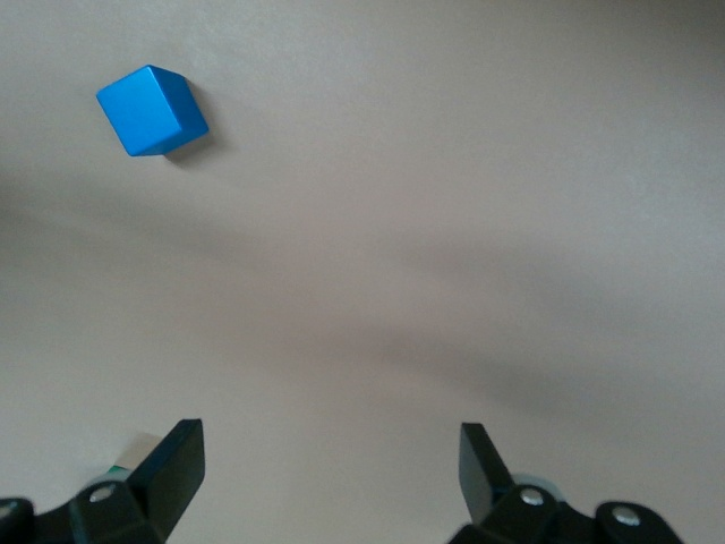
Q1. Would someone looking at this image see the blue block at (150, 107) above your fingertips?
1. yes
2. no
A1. 1

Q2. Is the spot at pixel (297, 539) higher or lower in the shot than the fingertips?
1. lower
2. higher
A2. 1

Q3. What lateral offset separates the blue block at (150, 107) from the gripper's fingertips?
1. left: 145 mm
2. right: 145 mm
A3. 1

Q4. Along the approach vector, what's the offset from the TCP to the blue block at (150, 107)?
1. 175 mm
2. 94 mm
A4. 1

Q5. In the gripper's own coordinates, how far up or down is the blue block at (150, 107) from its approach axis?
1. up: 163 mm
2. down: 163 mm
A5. 1

